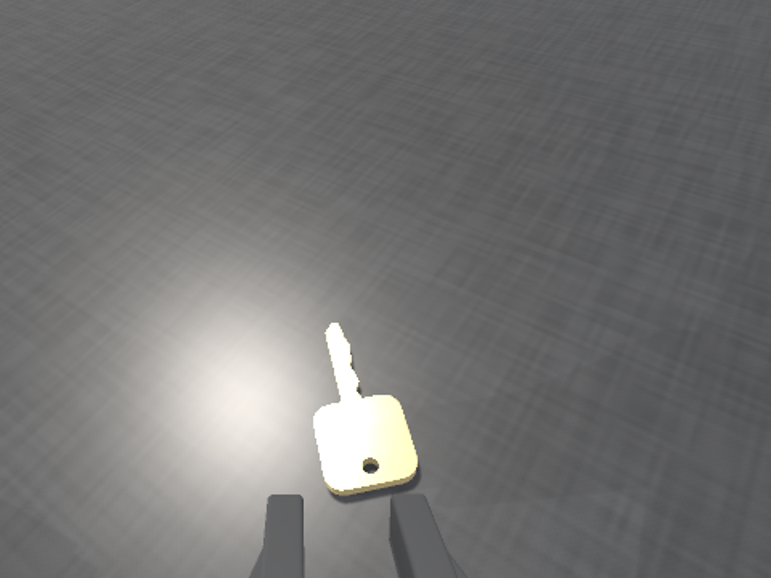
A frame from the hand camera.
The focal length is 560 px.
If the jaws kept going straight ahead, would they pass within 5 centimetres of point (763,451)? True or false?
False.
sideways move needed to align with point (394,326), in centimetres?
1.8 centimetres right, roughly.
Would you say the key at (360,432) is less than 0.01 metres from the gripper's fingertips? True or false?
False.
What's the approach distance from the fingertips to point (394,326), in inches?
Roughly 2.1 inches ahead of the tips.
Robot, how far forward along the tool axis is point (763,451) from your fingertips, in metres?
Point (763,451) is 0.014 metres ahead.
